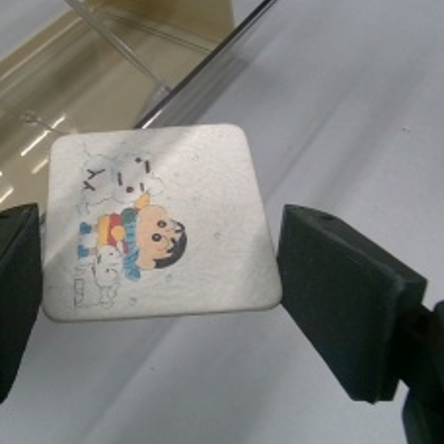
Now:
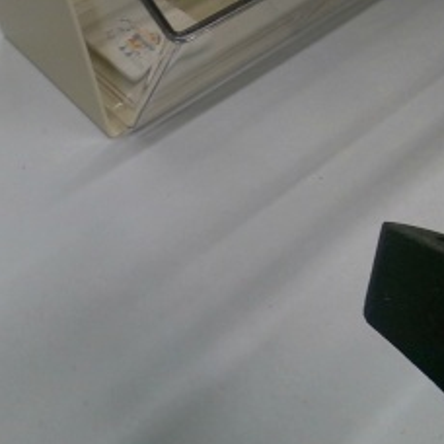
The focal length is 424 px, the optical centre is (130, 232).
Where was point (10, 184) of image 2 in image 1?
out of view
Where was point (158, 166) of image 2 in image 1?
out of view
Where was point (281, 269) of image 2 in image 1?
out of view
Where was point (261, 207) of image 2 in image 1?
[93, 422]
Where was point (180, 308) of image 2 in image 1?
out of view
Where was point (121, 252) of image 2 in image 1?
out of view
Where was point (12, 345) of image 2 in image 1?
out of view
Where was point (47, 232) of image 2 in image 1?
out of view
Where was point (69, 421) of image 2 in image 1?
out of view
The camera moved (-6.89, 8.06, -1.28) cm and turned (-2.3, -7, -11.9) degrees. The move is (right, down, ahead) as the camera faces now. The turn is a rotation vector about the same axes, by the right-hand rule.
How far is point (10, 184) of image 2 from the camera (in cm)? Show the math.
In image 1: out of view, so can't triangulate
Estimated depth ≈ 21.3 cm
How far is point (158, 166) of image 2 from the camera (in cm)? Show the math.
In image 1: out of view, so can't triangulate
Estimated depth ≈ 21.0 cm
